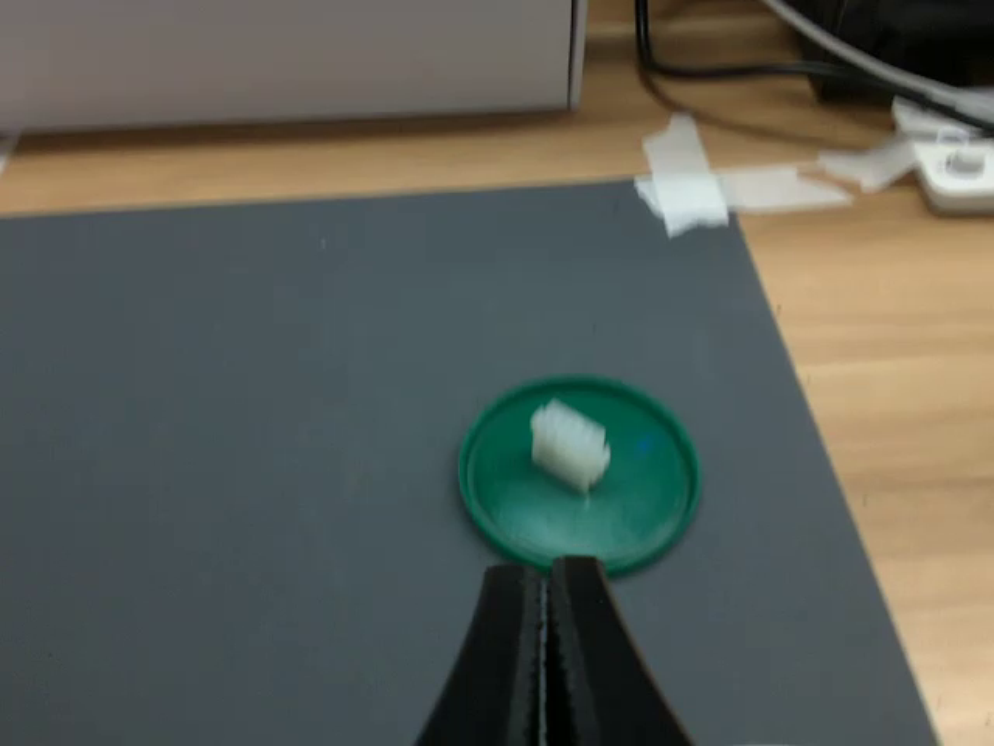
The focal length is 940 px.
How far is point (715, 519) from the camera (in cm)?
33.4
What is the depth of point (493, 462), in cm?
35.3
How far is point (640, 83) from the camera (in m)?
0.54
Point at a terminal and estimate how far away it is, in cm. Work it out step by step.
Position in the image: (570, 443)
Edges: (530, 422), (606, 468)
Span in the image = sqrt((606 - 530)^2 + (468 - 422)^2) = 89 px
Physical span: about 3.2 cm
Distance = focal length * physical span / span in the image = 940 * 3.2 / 89 = 33.8 cm
